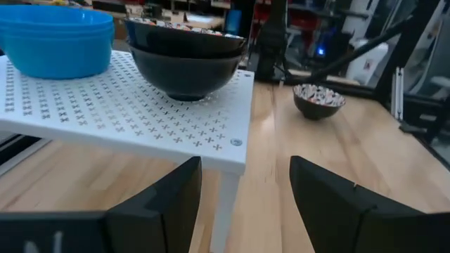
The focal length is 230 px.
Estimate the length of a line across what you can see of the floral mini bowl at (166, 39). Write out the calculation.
Physical size ≈ 10.0 cm
Opposite edges: (127, 32), (243, 49)
Size in the image = √((243 - 127)² + (49 - 32)²) = 117 px
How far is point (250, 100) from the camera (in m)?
0.264
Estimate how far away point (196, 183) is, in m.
0.091
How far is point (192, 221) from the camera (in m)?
0.088
